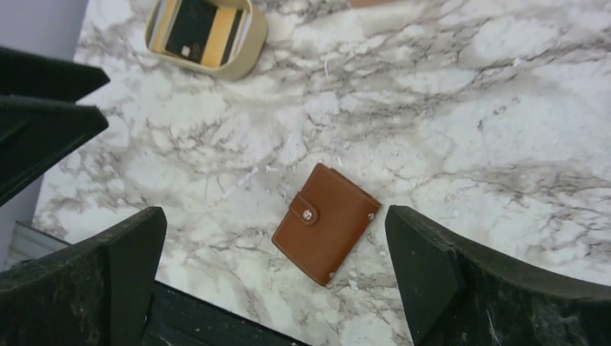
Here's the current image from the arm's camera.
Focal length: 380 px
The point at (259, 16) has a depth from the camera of 18 in.
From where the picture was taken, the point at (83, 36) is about 27 in away.
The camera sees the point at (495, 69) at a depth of 14 in.
